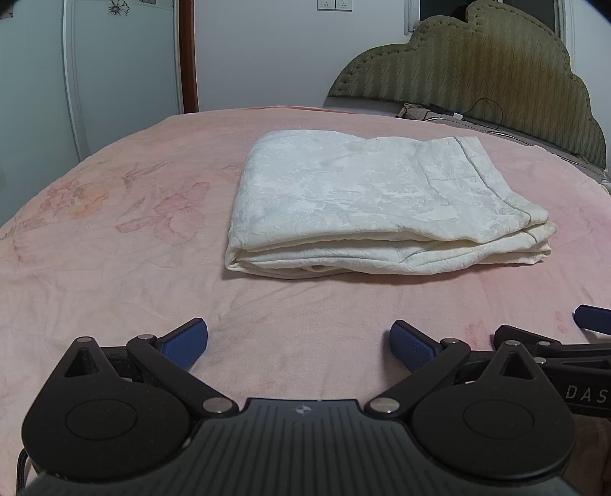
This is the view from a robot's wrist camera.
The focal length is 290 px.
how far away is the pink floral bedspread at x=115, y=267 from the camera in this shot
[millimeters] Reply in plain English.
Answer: Roughly 166 millimeters.
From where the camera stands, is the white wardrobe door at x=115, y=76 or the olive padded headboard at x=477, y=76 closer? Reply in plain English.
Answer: The white wardrobe door is in front.
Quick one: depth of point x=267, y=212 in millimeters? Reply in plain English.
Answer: About 145 millimeters from the camera.
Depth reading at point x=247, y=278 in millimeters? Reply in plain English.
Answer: Its depth is about 150 millimeters.
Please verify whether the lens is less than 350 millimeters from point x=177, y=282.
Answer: Yes
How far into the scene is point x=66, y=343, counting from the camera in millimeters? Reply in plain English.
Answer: About 113 millimeters from the camera.
